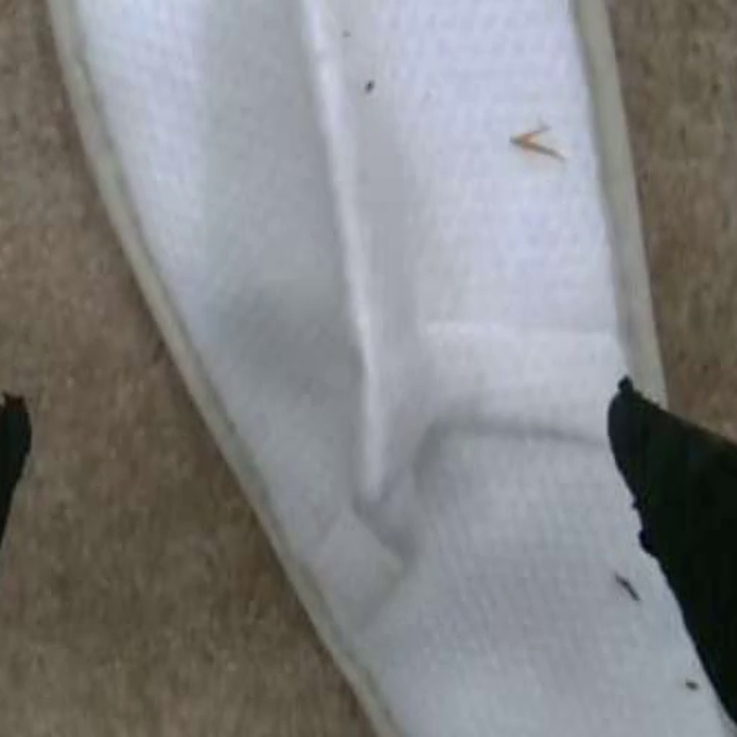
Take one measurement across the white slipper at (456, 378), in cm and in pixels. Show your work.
Physical span ≈ 10.6 cm
Edge pixels: (208, 424), (656, 342)
Apparent span = √((656 - 208)² + (424 - 342)²) = 455 px
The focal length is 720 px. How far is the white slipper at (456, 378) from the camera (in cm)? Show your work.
Depth = focal length · physical span / apparent span = 720 · 10.6 / 455 = 16.8 cm
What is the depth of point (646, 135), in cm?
15.7
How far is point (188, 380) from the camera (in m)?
0.183
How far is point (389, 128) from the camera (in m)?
0.152
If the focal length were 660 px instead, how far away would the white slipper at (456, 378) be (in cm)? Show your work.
Depth = focal length · physical span / apparent span = 660 · 10.6 / 455 = 15.4 cm
